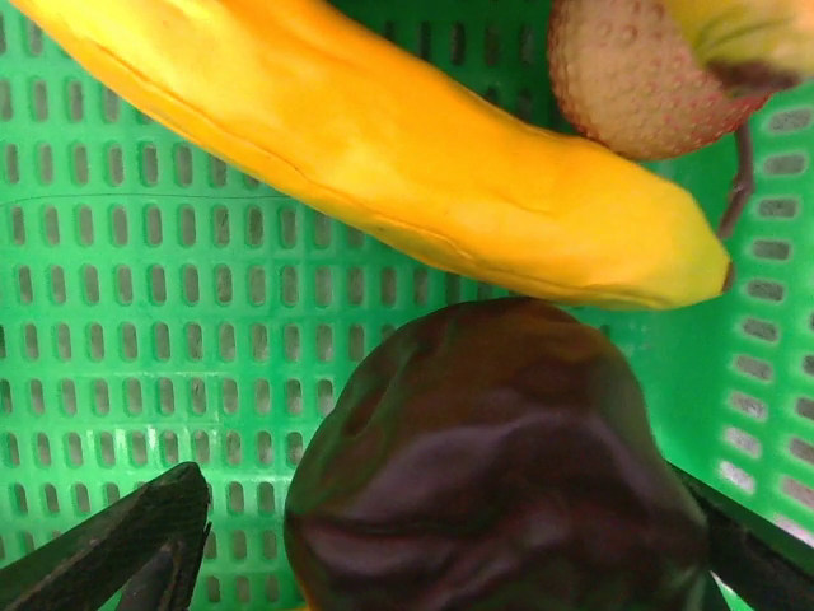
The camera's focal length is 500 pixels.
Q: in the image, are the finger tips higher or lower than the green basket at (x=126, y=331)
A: lower
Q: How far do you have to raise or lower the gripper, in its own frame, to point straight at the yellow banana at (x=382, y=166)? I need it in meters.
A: 0.056 m up
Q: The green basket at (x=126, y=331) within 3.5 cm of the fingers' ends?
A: no
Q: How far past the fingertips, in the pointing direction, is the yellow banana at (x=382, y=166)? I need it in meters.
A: 0.020 m
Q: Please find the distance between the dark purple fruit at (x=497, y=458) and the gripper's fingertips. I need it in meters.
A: 0.031 m
